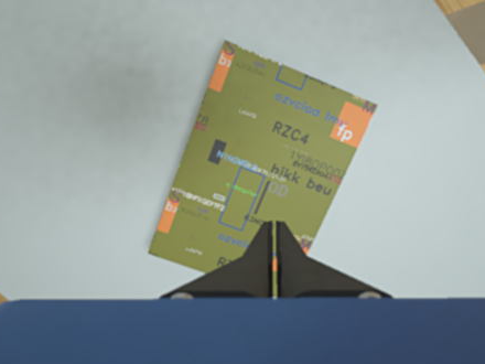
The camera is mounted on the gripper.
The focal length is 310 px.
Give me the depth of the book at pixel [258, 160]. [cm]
30.9 centimetres

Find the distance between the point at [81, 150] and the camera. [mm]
326 millimetres

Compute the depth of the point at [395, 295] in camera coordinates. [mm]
361 millimetres

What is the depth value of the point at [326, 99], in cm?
28.7 centimetres

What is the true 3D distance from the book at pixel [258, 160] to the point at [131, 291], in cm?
20.8 centimetres

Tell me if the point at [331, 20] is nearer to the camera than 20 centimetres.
No

